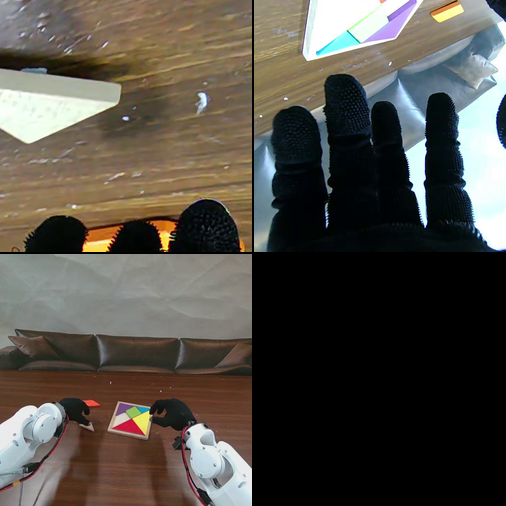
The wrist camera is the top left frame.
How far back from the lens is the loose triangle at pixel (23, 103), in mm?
145 mm

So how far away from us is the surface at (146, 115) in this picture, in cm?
16.6 cm

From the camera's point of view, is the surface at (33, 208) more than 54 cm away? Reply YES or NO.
NO

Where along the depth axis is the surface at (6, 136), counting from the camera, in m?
0.177 m

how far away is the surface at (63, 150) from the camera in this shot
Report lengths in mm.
184 mm

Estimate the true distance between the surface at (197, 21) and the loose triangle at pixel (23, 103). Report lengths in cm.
6.3 cm

